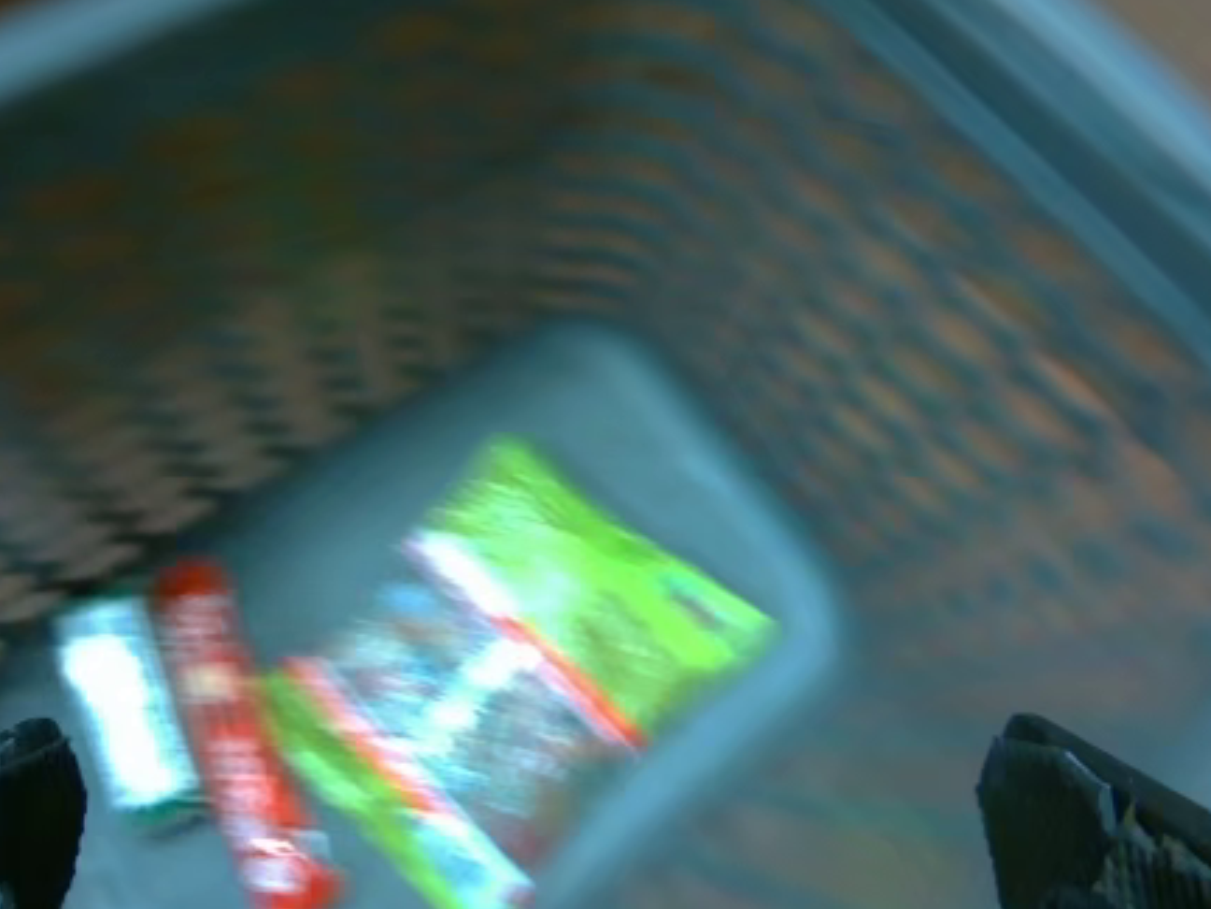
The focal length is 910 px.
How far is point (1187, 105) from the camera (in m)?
0.22
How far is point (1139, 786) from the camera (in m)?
0.07
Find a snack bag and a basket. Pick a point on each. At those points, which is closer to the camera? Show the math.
Snack bag: pixel (545, 635), depth ≈ 40.1 cm
Basket: pixel (65, 265), depth ≈ 26.1 cm
Compare the depths: 26.1 < 40.1
Closer: basket
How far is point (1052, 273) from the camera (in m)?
0.26
